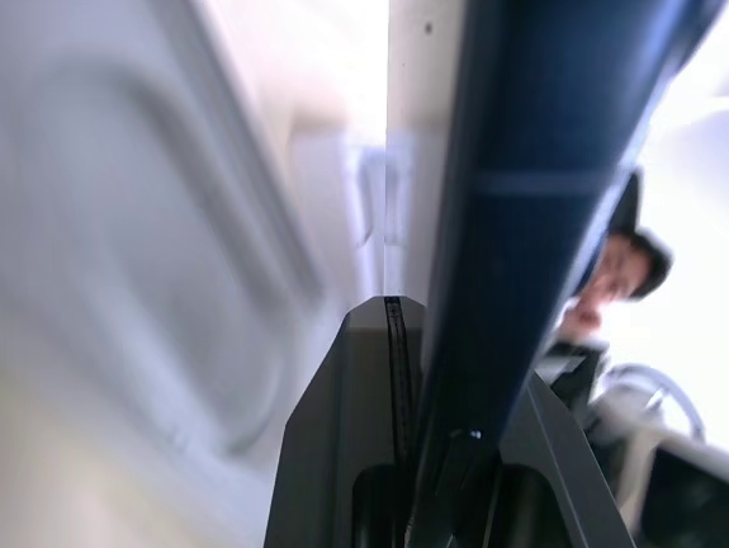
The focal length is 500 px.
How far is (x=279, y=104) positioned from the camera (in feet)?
0.602

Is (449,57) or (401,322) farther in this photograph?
(401,322)

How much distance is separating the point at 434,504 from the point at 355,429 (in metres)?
0.013

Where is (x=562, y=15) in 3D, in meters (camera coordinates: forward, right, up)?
(0.036, 0.015, 0.019)

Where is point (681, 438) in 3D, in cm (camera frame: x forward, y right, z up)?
(17.9, 11.6, -6.0)

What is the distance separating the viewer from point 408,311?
79 millimetres

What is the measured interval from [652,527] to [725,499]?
27 mm

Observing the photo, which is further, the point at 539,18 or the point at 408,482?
the point at 408,482

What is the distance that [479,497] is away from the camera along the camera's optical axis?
61 millimetres

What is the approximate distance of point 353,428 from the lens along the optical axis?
6.1cm

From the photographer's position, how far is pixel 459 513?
6.2cm

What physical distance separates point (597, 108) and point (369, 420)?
4.3cm

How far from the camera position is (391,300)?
0.271 ft

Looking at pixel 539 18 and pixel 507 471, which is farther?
pixel 507 471

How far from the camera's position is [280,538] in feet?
0.174

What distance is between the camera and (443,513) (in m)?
0.061

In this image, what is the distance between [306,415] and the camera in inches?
2.47

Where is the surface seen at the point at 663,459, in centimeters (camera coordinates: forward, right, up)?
(17.6, 10.7, -6.7)
